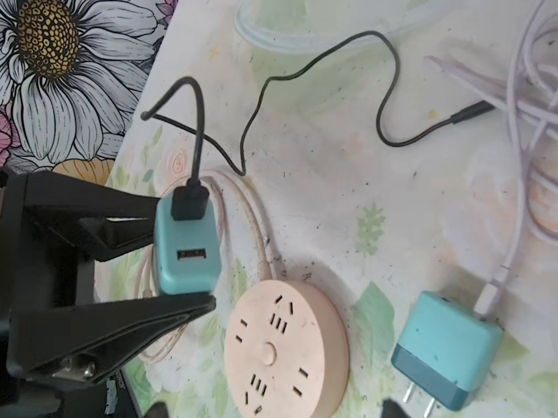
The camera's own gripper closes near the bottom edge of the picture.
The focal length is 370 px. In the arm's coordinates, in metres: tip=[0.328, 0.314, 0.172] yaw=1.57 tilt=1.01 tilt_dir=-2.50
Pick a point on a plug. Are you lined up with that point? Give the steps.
Plug: pixel (447, 345)
Spot straight below the gripper: (459, 371)
Gap right in the picture ~ -0.005 m
Gap up in the picture ~ 0.011 m
Picture right, in the arm's axes = (cos(yaw), sin(yaw)) = (cos(1.57), sin(1.57)) = (0.001, 1.000)
Picture up, in the arm's axes = (-sin(yaw), cos(yaw)) = (-1.000, 0.001)
Move = gap right * picture right + gap up * picture up = -0.005 * (0.001, 1.000) + 0.011 * (-1.000, 0.001) = (-0.011, -0.005) m
New position = tip + move = (0.328, 0.314) + (-0.011, -0.005) = (0.317, 0.309) m
Length of the move = sqrt((-0.011)**2 + (-0.005)**2) = 0.012 m
Lined up (within 0.02 m)? 0.012 < 0.02, so yes
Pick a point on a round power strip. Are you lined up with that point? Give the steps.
Round power strip: pixel (285, 340)
Spot straight below the gripper: (459, 371)
Gap right in the picture ~ -0.115 m
Gap up in the picture ~ 0.009 m
Picture right, in the arm's axes = (cos(yaw), sin(yaw)) = (cos(1.57), sin(1.57)) = (0.001, 1.000)
Picture up, in the arm's axes = (-sin(yaw), cos(yaw)) = (-1.000, 0.001)
Move = gap right * picture right + gap up * picture up = -0.115 * (0.001, 1.000) + 0.009 * (-1.000, 0.001) = (-0.009, -0.115) m
New position = tip + move = (0.328, 0.314) + (-0.009, -0.115) = (0.319, 0.199) m
Length of the move = sqrt((-0.009)**2 + (-0.115)**2) = 0.115 m
Lined up (within 0.02 m)? 0.115 >= 0.02, so no
